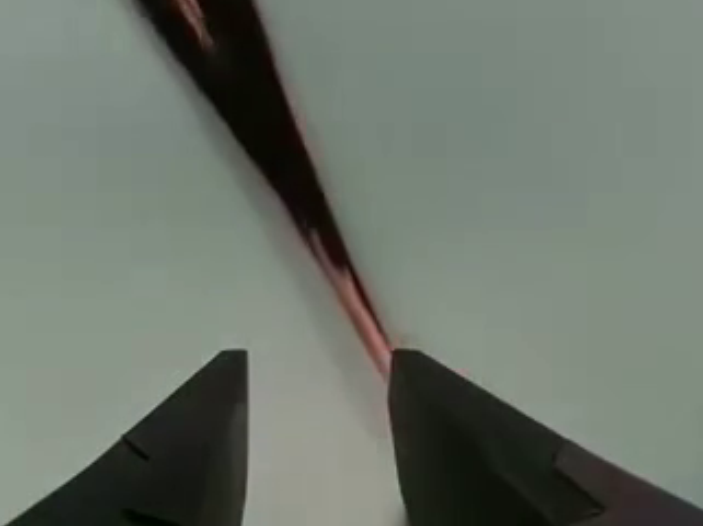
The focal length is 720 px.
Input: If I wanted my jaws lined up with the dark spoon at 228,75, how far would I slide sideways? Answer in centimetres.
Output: My estimate is 2 centimetres left.
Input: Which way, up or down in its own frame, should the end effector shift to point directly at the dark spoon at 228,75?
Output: It's up.
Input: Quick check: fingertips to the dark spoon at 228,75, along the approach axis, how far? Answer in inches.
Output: That'd be 1 inch.
